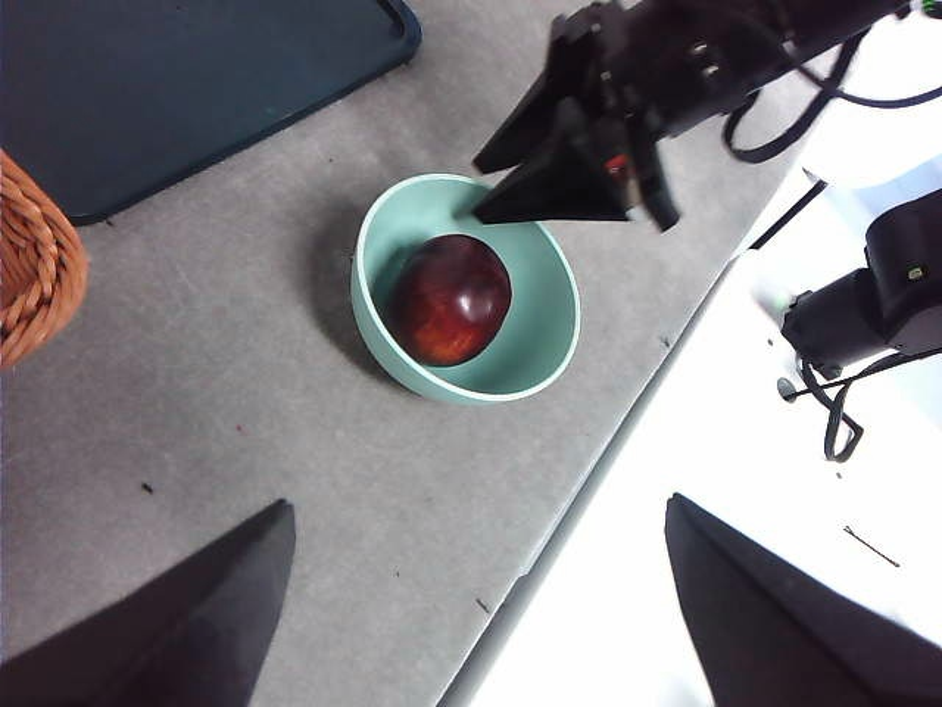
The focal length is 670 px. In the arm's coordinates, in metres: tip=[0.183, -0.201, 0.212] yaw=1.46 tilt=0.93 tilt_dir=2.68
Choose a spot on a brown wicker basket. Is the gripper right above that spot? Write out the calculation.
Brown wicker basket: pixel (44, 264)
Going straight down, the gripper lands at: (292, 629)
Error right in the picture ≈ -0.109 m
Error up in the picture ≈ 0.103 m
Picture right, in the arm's axes = (cos(yaw), sin(yaw)) = (cos(1.46), sin(1.46)) = (0.111, 0.994)
Picture up, in the arm's axes = (-sin(yaw), cos(yaw)) = (-0.994, 0.111)
Move = error right × picture right + error up × picture up = -0.109 × (0.111, 0.994) + 0.103 × (-0.994, 0.111) = (-0.114, -0.097) m
Goal = tip + move = (0.183, -0.201) + (-0.114, -0.097) = (0.069, -0.298) m
Distance to move = √((-0.114)² + (-0.097)²) = 0.150 m
Lined up (within 0.02 m)? 0.150 ≥ 0.02, so no
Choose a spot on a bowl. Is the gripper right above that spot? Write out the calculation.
Bowl: pixel (527, 354)
Going straight down, the gripper lands at: (292, 629)
Error right in the picture ≈ 0.097 m
Error up in the picture ≈ 0.133 m
Picture right, in the arm's axes = (cos(yaw), sin(yaw)) = (cos(1.46), sin(1.46)) = (0.111, 0.994)
Picture up, in the arm's axes = (-sin(yaw), cos(yaw)) = (-0.994, 0.111)
Move = error right × picture right + error up × picture up = 0.097 × (0.111, 0.994) + 0.133 × (-0.994, 0.111) = (-0.121, 0.111) m
Goal = tip + move = (0.183, -0.201) + (-0.121, 0.111) = (0.062, -0.090) m
Distance to move = √((-0.121)² + 0.111²) = 0.164 m
Lined up (within 0.02 m)? 0.164 ≥ 0.02, so no
